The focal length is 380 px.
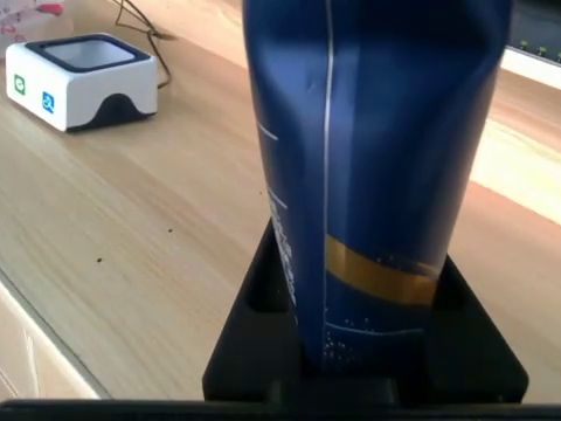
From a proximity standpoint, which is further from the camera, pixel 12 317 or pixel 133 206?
pixel 133 206

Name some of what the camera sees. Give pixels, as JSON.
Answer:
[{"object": "tube", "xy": [375, 152]}]

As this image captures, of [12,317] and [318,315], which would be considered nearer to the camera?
[318,315]

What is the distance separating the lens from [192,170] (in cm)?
38.4

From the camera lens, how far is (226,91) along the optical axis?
1.933ft

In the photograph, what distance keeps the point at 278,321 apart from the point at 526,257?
0.387m

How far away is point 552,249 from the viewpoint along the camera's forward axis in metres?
0.394

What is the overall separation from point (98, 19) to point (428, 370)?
2.992 feet

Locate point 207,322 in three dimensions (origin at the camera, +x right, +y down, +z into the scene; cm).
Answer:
(-4.4, 6.8, 23.9)

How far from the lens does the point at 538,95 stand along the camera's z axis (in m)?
0.418

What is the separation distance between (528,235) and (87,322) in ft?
1.405

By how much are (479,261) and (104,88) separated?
39.9 cm

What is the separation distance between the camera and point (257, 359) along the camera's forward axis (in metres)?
0.070

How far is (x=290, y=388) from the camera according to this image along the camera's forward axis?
63 mm

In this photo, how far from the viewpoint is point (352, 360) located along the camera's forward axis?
0.067 metres

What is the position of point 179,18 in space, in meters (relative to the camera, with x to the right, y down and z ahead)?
(-0.200, -0.384, 0.788)

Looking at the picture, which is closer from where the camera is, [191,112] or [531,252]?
[531,252]

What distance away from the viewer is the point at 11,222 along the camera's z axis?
0.280 metres
